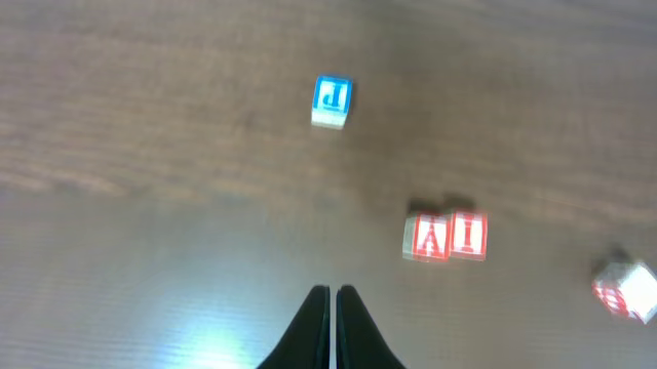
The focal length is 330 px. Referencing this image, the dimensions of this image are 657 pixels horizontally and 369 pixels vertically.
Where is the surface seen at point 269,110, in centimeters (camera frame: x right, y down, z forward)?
(-5.6, -6.9, 30.7)

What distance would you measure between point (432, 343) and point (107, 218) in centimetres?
29.9

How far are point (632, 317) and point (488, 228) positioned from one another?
15.6cm

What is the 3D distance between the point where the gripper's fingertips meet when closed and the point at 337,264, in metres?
0.199

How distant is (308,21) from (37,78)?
25.1 cm

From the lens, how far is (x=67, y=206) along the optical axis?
0.921 ft

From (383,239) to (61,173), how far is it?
286mm

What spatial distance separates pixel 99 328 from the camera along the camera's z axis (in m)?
0.268

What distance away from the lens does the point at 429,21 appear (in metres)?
0.334

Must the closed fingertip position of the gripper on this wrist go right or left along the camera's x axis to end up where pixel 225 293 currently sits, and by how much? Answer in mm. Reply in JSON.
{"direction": "left", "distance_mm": 88}

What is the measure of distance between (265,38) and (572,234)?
1.133 feet

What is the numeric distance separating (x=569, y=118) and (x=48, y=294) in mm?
497

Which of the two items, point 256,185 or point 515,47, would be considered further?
point 515,47

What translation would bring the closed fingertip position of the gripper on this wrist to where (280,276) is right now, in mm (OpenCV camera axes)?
(-42, 45, 190)

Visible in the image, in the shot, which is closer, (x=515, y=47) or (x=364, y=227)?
(x=364, y=227)

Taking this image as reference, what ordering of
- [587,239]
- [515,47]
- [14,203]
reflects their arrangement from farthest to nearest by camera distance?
1. [515,47]
2. [587,239]
3. [14,203]

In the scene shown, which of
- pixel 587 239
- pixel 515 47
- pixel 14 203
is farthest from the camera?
pixel 515 47

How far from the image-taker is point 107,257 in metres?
0.277

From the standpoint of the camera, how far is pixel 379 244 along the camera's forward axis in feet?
0.972

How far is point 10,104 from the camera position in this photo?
29.0 centimetres

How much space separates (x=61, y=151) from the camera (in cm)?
28.7

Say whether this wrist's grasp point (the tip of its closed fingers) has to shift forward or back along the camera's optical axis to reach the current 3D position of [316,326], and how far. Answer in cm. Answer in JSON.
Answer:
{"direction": "back", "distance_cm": 2.6}

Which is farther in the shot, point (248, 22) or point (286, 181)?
point (248, 22)

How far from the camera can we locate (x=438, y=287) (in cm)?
29.5

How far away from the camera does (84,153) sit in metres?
0.288

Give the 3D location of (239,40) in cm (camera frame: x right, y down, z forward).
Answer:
(-8.7, -13.7, 31.5)

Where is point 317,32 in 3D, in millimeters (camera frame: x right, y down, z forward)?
(-13, -148, 323)
